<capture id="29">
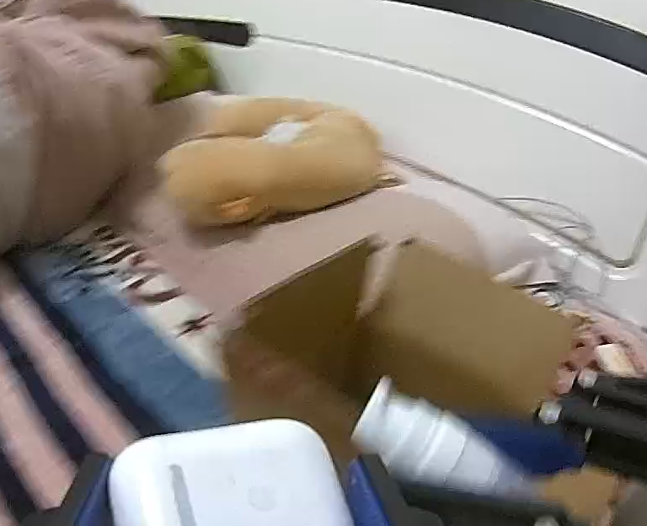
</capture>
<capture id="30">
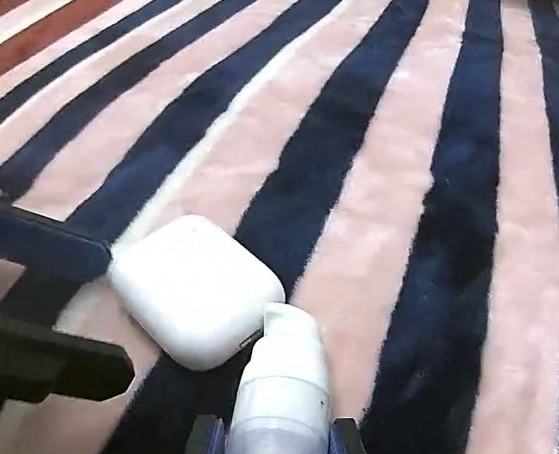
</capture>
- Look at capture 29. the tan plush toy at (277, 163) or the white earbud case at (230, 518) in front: The white earbud case
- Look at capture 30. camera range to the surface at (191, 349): 13.4 cm
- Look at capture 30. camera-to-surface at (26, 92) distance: 28.1 cm
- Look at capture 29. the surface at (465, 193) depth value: 67.8 cm
